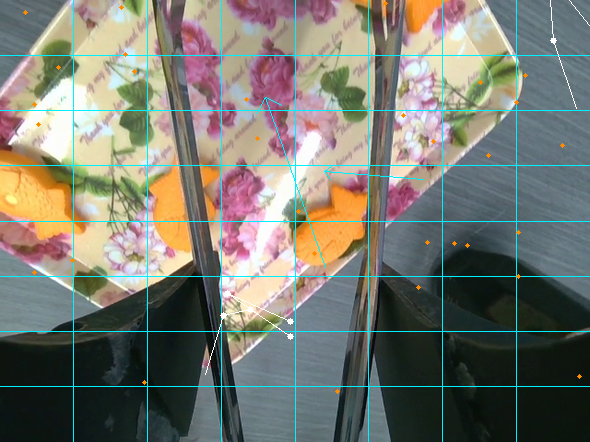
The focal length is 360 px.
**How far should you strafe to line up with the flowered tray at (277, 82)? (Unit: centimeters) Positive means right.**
-0.9

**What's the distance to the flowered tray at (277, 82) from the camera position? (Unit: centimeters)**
21.0

